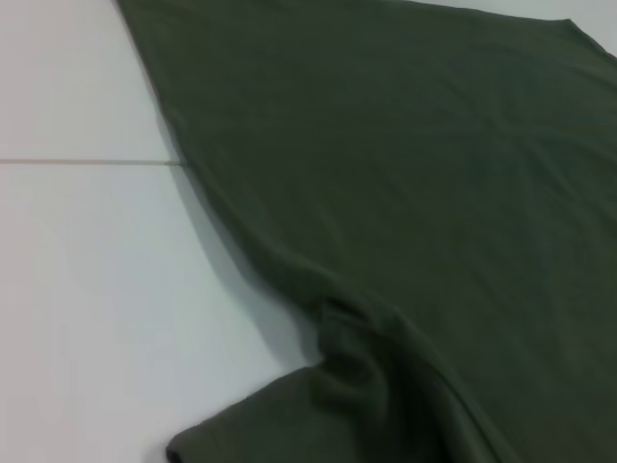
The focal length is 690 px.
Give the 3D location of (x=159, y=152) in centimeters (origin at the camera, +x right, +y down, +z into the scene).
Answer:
(-7.8, -4.1, 36.4)

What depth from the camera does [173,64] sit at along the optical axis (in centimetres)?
44.2

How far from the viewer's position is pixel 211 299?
0.291 metres

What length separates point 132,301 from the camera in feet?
0.911

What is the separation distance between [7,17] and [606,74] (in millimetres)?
531

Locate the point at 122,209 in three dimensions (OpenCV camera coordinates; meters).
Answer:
(-0.086, -0.010, 0.321)

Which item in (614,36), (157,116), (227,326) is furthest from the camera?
(614,36)

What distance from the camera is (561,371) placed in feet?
0.995

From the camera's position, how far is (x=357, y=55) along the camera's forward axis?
0.541 metres

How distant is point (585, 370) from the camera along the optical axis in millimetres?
309

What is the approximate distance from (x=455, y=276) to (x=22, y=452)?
8.24 inches

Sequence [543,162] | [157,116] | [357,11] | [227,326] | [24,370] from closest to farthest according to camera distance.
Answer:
[24,370] < [227,326] < [157,116] < [543,162] < [357,11]

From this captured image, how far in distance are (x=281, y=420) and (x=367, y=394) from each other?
3.5cm

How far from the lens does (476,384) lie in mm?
278

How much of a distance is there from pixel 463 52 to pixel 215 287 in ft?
1.327

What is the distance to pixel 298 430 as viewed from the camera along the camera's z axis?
247 mm

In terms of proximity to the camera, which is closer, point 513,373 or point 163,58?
point 513,373

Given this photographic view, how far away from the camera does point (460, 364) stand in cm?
28.5

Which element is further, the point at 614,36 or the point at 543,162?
the point at 614,36

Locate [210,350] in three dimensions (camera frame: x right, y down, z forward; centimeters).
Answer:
(-3.8, 4.6, 26.8)

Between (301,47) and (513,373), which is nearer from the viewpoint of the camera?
(513,373)

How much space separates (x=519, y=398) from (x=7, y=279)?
0.206 m

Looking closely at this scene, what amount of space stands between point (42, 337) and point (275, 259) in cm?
10.5
